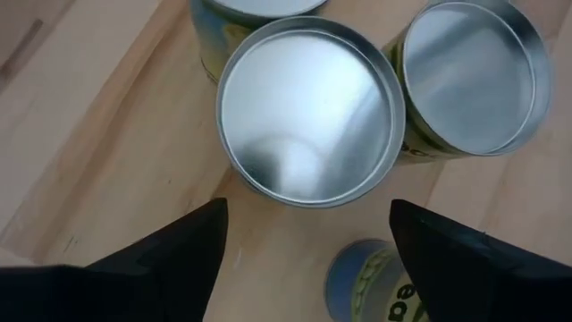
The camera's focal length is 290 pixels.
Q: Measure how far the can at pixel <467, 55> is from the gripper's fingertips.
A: 9.2 cm
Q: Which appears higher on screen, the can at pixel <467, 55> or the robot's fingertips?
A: the can at pixel <467, 55>
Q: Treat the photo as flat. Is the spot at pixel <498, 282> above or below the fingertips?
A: below
